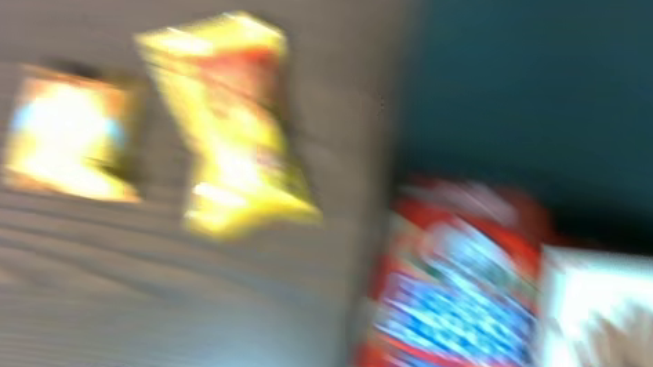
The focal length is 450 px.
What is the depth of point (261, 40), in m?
0.26
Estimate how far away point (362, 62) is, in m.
0.28
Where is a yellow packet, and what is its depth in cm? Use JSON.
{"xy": [76, 112], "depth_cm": 25.6}
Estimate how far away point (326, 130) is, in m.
0.27
